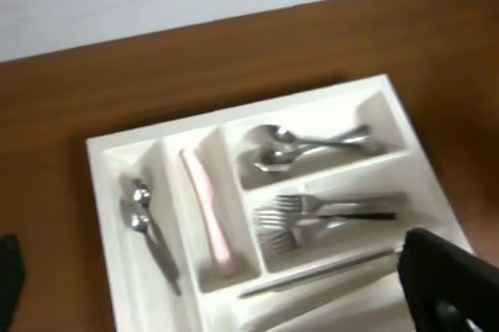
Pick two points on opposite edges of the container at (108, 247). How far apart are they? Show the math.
Physical size ≈ 43.5 cm
Edges: (106, 266), (442, 192)
Apparent size = sqrt((442 - 106)^2 + (266 - 192)^2) = 344 px
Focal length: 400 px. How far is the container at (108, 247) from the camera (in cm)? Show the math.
Depth = focal length * physical size / apparent size = 400 * 43.5 / 344 = 50.6 cm
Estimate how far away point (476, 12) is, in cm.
71.7
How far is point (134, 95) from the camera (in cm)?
60.9
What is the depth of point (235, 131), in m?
0.564
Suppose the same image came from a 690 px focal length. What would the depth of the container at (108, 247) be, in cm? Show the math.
Depth = focal length * physical size / apparent size = 690 * 43.5 / 344 = 87.3 cm
